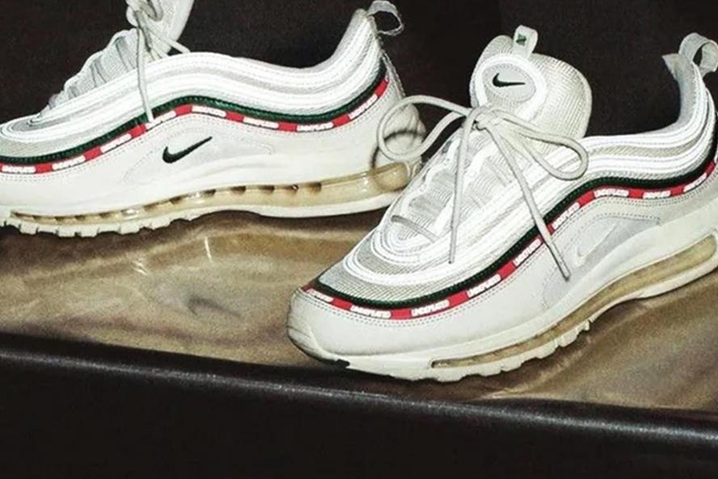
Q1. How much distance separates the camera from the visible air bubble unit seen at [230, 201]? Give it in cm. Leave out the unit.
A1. 136.4

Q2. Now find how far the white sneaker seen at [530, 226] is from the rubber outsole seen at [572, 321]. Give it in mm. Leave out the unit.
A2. 66

